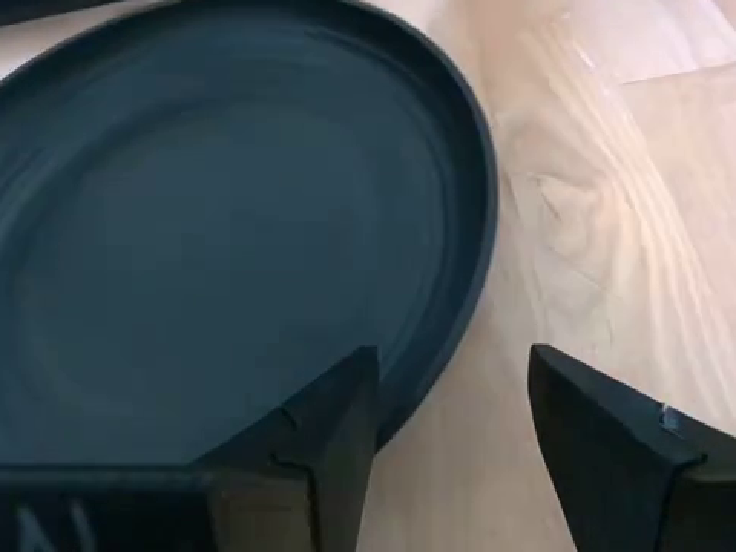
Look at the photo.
Checking: how far is pixel <160, 408> from my camera right now?
(A) 246 millimeters
(B) 433 millimeters
(C) 762 millimeters
(D) 140 millimeters
Answer:
D
Which is nearer in depth, pixel <350, 89> or pixel <603, 385>?
(A) pixel <350, 89>
(B) pixel <603, 385>
Answer:
B
Judge whether pixel <431, 276> lies more than 80 millimeters away from the camera.
(A) Yes
(B) No
Answer:
A
